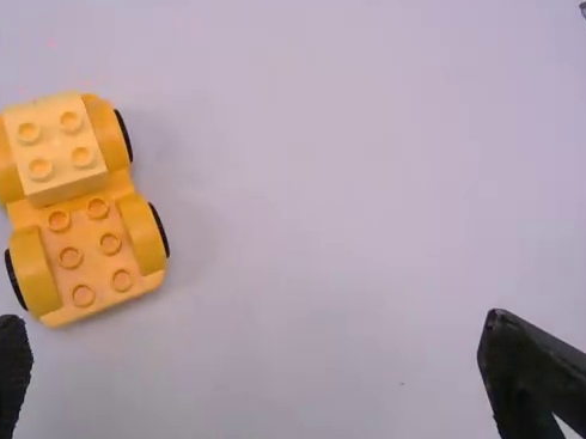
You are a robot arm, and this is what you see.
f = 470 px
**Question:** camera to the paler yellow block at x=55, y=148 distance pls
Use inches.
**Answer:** 7.2 inches

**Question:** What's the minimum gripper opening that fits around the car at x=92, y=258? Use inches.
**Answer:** 2.0 inches

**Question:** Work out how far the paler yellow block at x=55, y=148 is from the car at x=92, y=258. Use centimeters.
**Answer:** 4.6 centimeters

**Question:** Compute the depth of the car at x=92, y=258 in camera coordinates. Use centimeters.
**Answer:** 18.9 centimeters

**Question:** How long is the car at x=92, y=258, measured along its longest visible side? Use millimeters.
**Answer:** 88 millimeters

